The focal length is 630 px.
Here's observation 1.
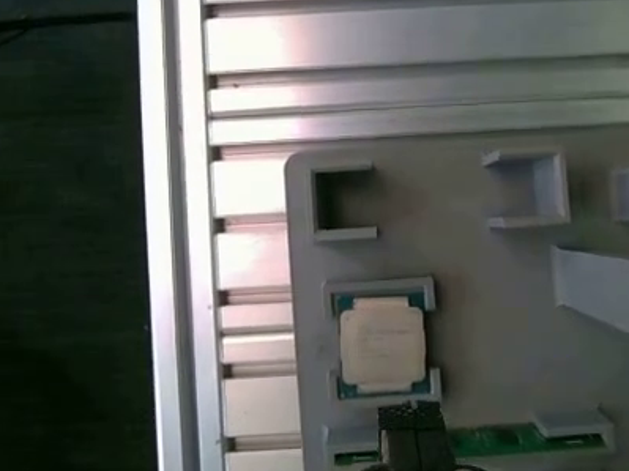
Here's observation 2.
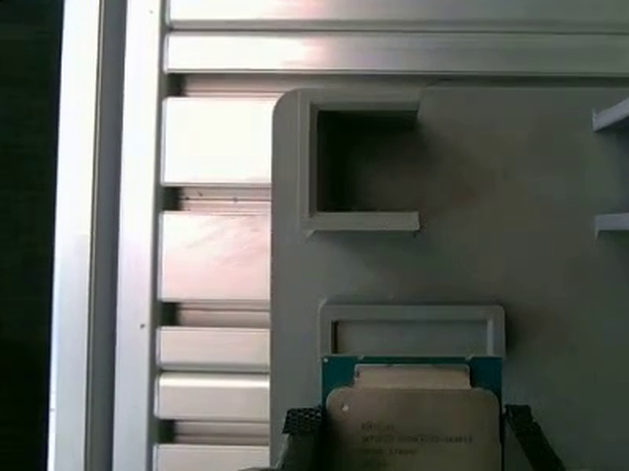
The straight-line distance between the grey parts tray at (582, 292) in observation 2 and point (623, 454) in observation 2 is 0.05 metres.
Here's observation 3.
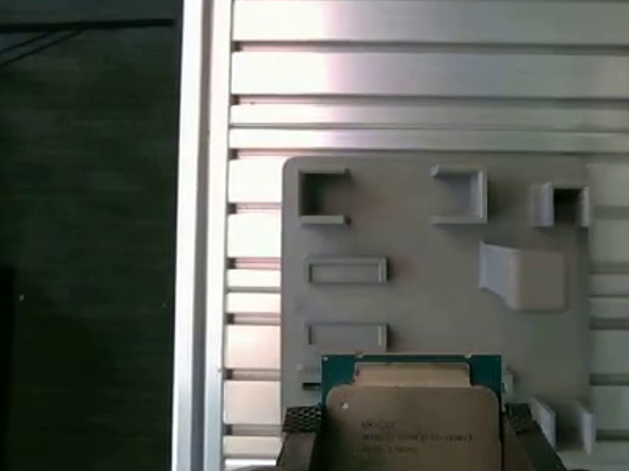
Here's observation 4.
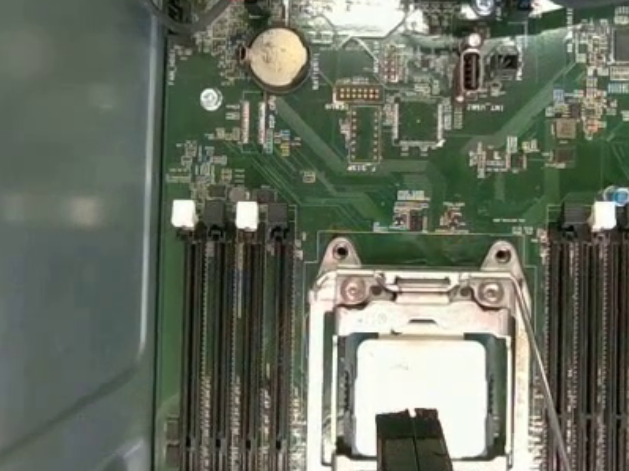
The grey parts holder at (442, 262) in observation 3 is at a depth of 0.44 metres.
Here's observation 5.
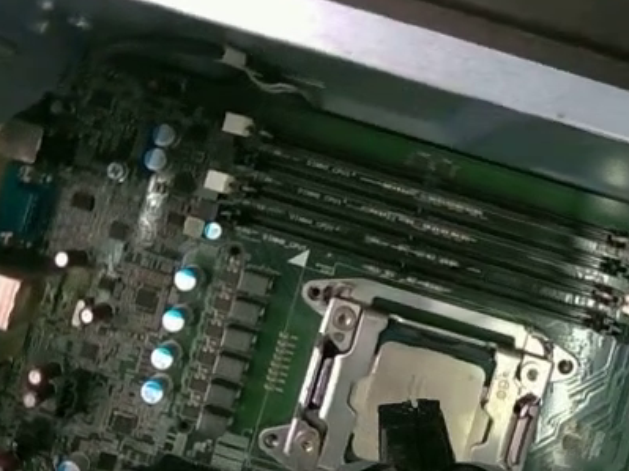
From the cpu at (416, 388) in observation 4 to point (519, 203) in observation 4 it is 0.07 metres.
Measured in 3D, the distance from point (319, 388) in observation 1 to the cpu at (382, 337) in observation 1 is 0.05 metres.
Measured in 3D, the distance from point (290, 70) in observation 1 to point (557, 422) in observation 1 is 0.24 metres.
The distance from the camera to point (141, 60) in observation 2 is 0.22 metres.
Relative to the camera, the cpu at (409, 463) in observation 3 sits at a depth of 0.15 metres.
